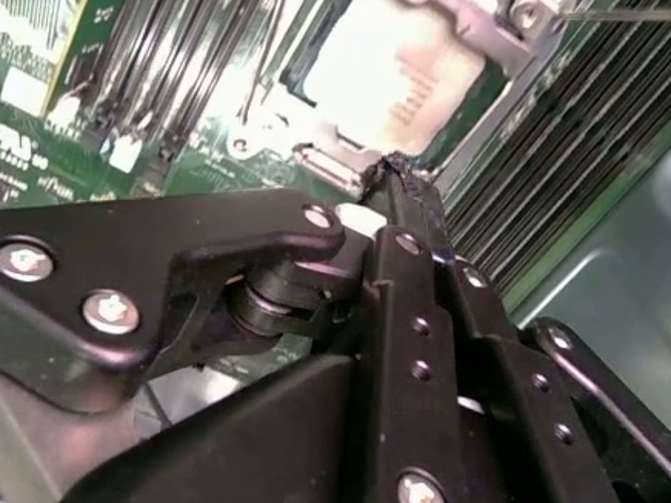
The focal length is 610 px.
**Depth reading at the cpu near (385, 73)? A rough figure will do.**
0.18 m

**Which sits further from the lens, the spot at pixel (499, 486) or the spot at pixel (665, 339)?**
The spot at pixel (665, 339)

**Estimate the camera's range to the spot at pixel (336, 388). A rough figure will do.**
0.08 m

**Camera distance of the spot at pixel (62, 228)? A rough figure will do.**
0.08 m

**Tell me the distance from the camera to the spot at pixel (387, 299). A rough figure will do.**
0.10 m

